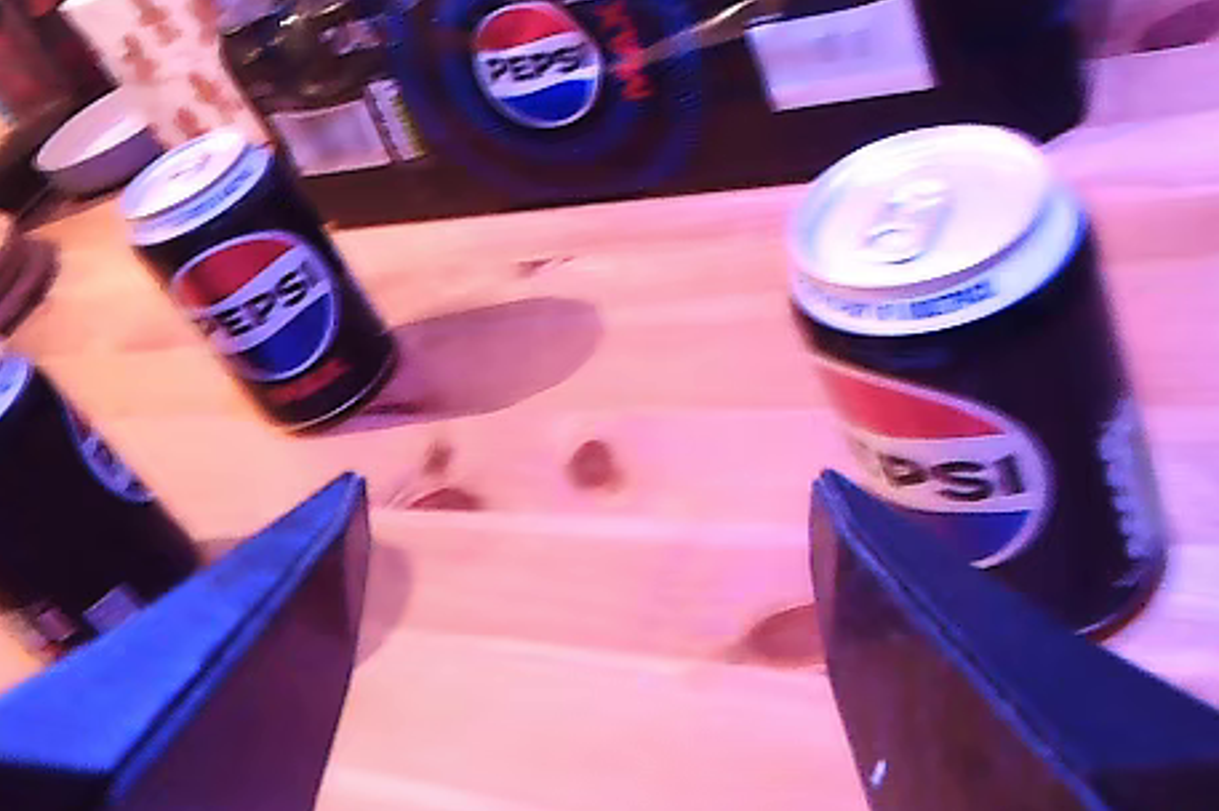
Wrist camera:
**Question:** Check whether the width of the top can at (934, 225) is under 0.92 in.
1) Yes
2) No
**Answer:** 2) No

